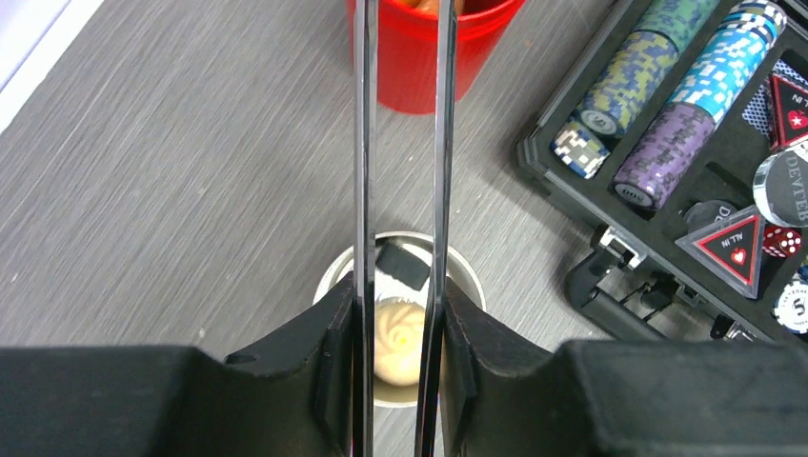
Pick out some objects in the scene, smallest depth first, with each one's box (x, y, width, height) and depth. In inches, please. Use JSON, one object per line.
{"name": "red cup", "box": [346, 0, 179, 114], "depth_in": 8.0}
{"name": "poker chip", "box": [577, 31, 101, 107], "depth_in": 11.0}
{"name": "poker chip", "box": [613, 103, 103, 106], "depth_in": 11.0}
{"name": "poker chip", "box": [551, 119, 59, 60], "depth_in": 11.2}
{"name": "beige round object", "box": [374, 299, 51, 88], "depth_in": 11.5}
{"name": "black poker case", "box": [514, 0, 294, 344], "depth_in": 11.7}
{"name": "red die", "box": [763, 226, 38, 32], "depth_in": 11.9}
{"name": "red triangular plaque", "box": [677, 206, 86, 92], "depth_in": 12.0}
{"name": "poker chip", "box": [772, 280, 36, 54], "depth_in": 12.1}

